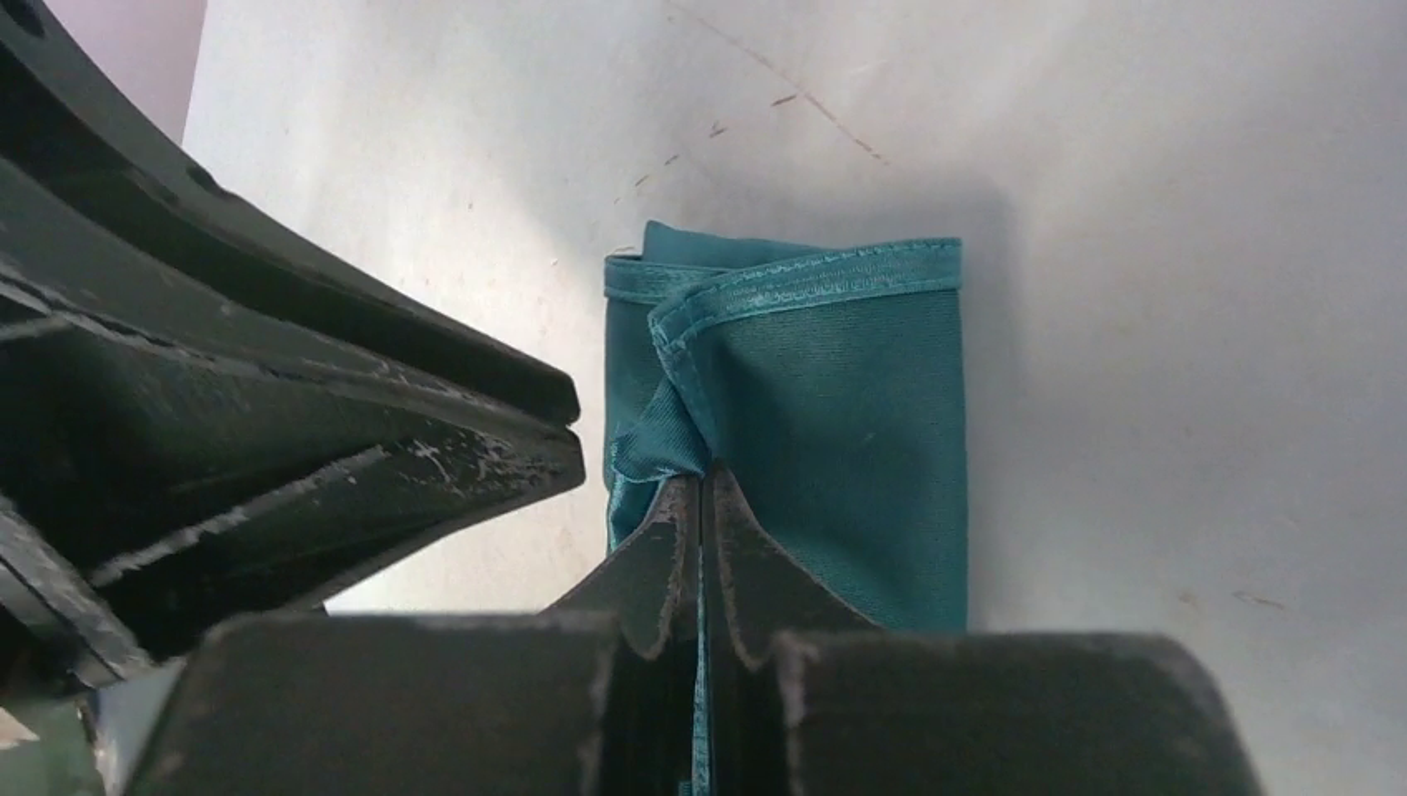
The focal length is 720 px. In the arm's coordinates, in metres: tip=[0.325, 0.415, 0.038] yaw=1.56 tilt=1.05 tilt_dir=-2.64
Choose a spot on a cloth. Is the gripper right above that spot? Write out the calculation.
Cloth: pixel (783, 344)
Going straight down, the gripper lands at: (702, 479)
Offset right in the image ≈ 0.019 m
Offset up in the image ≈ 0.028 m
Image right, in the arm's axes = (cos(yaw), sin(yaw)) = (cos(1.56), sin(1.56)) = (0.011, 1.000)
Image up, in the arm's axes = (-sin(yaw), cos(yaw)) = (-1.000, 0.011)
Move = offset right · image right + offset up · image up = 0.019 · (0.011, 1.000) + 0.028 · (-1.000, 0.011) = (-0.028, 0.019) m
New position = tip + move = (0.325, 0.415) + (-0.028, 0.019) = (0.297, 0.434) m
Distance to move = √((-0.028)² + 0.019²) = 0.034 m
Lined up (within 0.02 m)? 0.034 ≥ 0.02, so no
